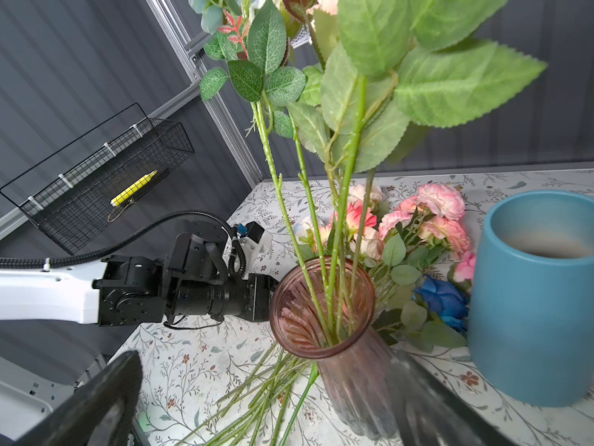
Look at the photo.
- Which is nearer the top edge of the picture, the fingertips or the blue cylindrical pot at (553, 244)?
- The blue cylindrical pot at (553, 244) is closer to the top edge than the fingertips.
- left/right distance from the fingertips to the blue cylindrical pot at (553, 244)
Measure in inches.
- 9.6 in right, roughly.
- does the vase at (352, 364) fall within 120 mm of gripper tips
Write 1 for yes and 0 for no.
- 0
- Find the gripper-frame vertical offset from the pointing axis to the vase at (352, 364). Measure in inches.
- Go 5.3 in down.
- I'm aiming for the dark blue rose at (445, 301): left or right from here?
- That's right.
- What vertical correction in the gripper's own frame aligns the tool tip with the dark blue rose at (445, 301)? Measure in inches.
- Move 5.6 in down.
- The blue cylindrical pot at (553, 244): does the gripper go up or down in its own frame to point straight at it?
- It's down in the gripper's frame.
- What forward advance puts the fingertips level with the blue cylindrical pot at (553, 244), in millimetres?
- 126 mm.
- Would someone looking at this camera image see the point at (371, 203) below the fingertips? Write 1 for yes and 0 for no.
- 0.
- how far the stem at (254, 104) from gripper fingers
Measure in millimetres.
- 201 mm, roughly.
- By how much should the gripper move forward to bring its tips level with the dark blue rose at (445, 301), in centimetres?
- Roughly 19.0 cm ahead of the tips.
